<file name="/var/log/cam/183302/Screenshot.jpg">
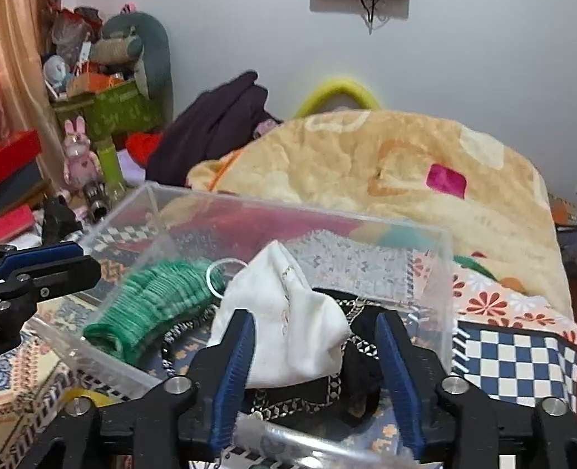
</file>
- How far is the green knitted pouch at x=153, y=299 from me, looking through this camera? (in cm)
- 23.7 centimetres
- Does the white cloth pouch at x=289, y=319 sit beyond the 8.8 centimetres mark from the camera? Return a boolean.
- true
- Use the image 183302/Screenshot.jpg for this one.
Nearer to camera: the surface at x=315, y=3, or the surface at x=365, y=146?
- the surface at x=365, y=146
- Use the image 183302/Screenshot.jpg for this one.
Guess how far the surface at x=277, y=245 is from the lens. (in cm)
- 22.4 centimetres
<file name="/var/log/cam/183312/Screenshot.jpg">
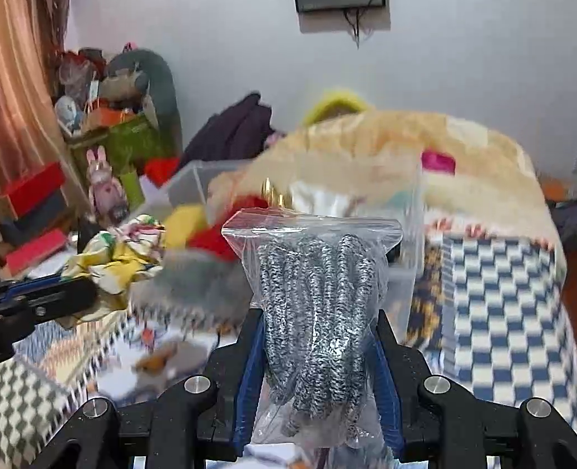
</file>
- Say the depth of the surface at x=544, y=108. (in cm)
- 121.0 centimetres
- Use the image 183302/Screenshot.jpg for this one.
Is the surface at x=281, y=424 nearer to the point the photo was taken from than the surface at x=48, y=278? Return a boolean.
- false
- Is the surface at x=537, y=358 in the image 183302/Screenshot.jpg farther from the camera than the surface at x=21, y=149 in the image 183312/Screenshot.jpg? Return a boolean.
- false
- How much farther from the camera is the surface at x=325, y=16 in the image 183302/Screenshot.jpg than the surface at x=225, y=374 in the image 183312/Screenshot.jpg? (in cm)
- 116.7 centimetres
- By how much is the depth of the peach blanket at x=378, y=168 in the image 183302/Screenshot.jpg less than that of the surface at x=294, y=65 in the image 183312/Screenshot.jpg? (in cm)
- 82.8 centimetres
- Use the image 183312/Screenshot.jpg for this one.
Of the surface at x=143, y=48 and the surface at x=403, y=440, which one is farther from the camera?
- the surface at x=143, y=48
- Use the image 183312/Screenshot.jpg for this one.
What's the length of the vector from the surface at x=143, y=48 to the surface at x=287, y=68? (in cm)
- 87.8 centimetres
